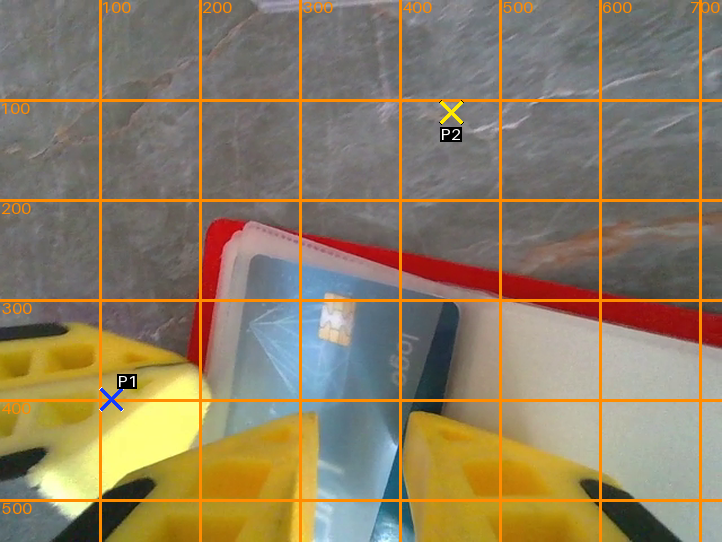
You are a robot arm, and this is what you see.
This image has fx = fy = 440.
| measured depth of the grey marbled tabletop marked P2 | 10 cm |
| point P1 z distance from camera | 10 cm |
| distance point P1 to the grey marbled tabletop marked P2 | 10 cm |
